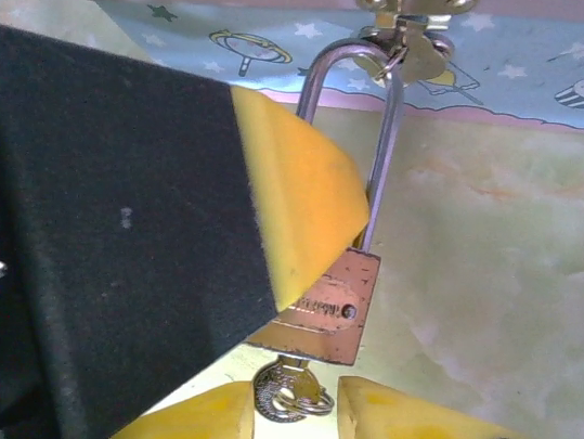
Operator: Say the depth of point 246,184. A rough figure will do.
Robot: Around 6 centimetres
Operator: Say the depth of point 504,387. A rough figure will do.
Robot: Around 13 centimetres
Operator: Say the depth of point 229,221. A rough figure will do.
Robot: Around 6 centimetres
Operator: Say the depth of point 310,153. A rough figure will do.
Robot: Around 7 centimetres
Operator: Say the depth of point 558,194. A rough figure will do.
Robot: Around 13 centimetres
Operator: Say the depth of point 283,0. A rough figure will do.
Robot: Around 8 centimetres
